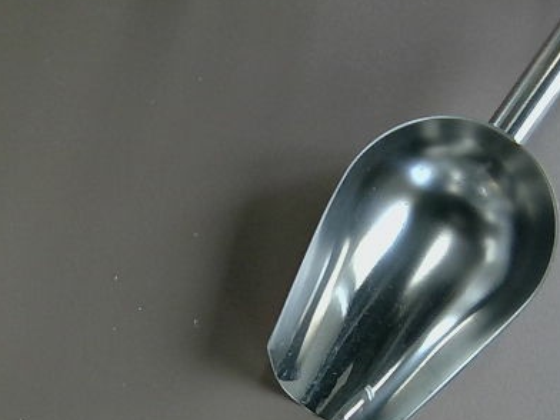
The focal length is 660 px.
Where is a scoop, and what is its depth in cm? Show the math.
Pixel: (430, 249)
Endpoints: (375, 140), (555, 230)
Span in the image = sqrt((555 - 375)^2 + (230 - 140)^2) = 201 px
Physical span ≈ 8.7 cm
Distance = focal length * physical span / span in the image = 660 * 8.7 / 201 = 28.6 cm
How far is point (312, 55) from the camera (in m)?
0.333
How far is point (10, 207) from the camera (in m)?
0.319
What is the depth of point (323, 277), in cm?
29.5
